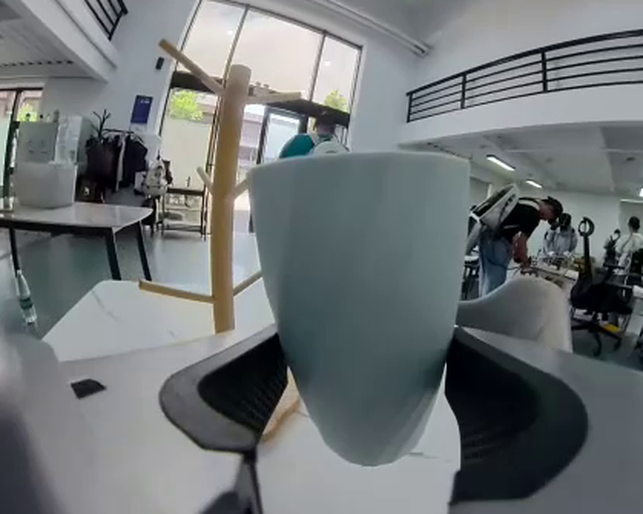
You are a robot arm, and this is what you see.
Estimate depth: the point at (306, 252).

Roughly 7 cm.

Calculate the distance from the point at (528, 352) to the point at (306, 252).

Roughly 8 cm.

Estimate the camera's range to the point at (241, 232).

Roughly 425 cm.

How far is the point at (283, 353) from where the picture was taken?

Roughly 11 cm.

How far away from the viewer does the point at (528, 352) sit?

Roughly 6 cm.

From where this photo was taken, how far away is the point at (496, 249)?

Roughly 161 cm.

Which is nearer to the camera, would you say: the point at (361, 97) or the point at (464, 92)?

The point at (464, 92).

